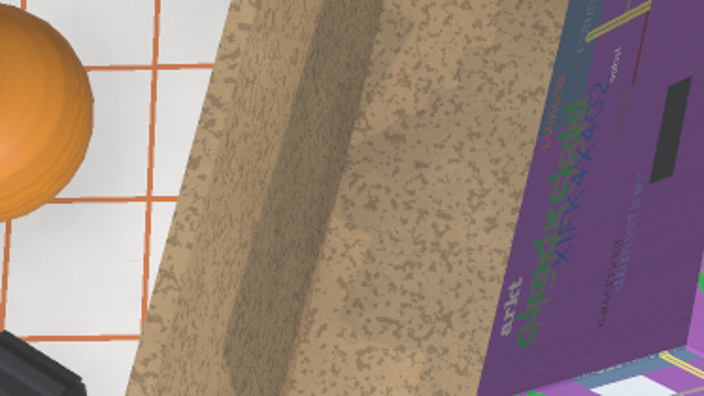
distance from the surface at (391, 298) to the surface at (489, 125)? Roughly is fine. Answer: About 77 mm
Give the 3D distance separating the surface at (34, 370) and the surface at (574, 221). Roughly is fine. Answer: About 231 mm
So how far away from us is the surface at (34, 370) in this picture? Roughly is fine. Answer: About 680 mm
